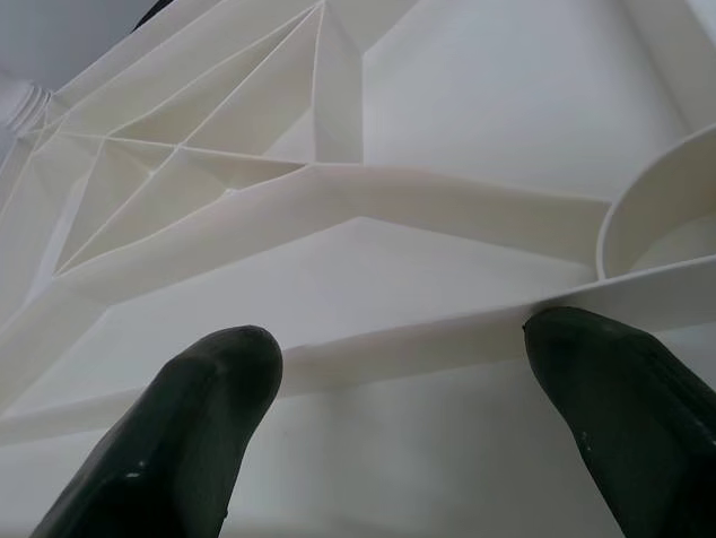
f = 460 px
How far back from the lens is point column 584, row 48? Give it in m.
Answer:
Roughly 0.14m.
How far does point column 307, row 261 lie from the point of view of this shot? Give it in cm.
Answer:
Roughly 17cm.
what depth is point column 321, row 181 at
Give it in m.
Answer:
Roughly 0.15m.
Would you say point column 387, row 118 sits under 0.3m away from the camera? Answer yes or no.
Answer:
Yes.
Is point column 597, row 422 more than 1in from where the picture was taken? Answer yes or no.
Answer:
Yes.
